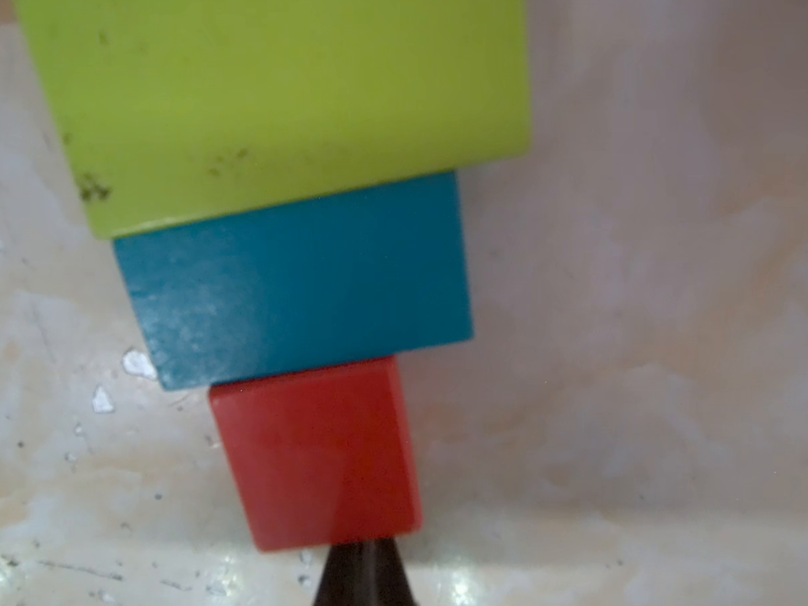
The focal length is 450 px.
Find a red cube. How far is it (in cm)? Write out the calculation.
Position in the image: (320, 454)
Edges: (232, 473), (410, 443)
Apparent span = √((410 - 232)² + (473 - 443)²) = 181 px
Real span ≈ 3.0 cm
Depth = focal length · real span / apparent span = 450 · 3.0 / 181 = 7.5 cm
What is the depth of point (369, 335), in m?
0.07
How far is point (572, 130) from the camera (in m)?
0.07
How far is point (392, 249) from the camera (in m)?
0.06
